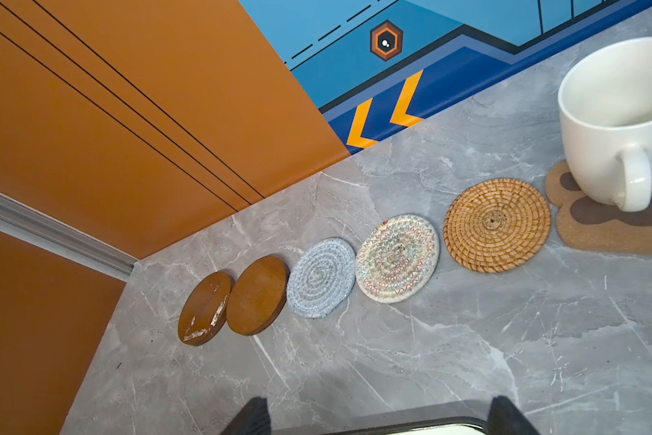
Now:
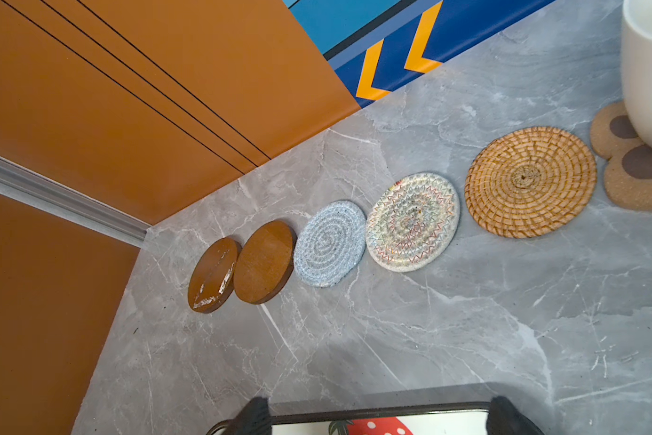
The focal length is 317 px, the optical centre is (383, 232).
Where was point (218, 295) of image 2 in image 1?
[209, 327]
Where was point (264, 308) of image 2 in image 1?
[256, 339]
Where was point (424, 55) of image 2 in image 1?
[407, 112]
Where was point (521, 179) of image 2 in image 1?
[490, 222]
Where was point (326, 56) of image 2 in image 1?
[321, 110]
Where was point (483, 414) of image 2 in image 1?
[463, 427]
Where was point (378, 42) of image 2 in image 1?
[368, 100]
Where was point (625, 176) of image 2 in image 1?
[573, 221]
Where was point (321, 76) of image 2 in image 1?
[315, 126]
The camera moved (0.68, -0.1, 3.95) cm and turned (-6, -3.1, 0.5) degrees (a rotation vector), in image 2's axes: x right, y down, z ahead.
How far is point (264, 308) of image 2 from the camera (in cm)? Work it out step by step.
Match in image 1: (256, 339)
Lens distortion: small, but non-square pixels can throw off triangulation
Estimated depth ≈ 40.0 cm
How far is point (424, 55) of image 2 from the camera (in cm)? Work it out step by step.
Match in image 1: (407, 112)
Lens distortion: small, but non-square pixels can throw off triangulation
Estimated depth ≈ 43.8 cm
